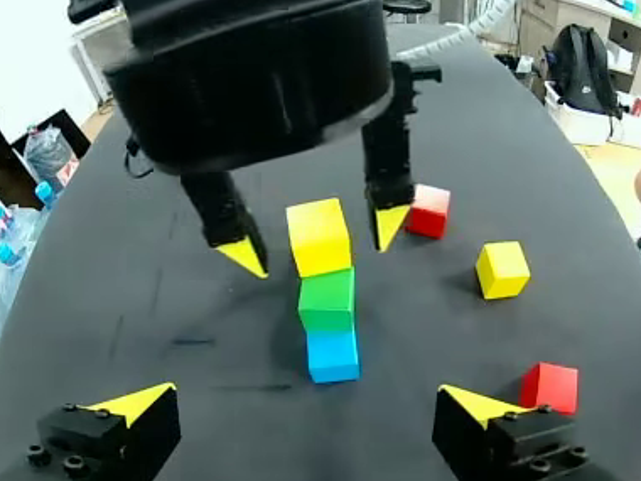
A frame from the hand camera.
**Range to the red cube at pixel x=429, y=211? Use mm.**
259

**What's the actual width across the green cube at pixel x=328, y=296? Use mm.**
30

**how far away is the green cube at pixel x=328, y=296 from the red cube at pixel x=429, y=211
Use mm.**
118

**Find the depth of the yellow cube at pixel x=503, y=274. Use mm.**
217

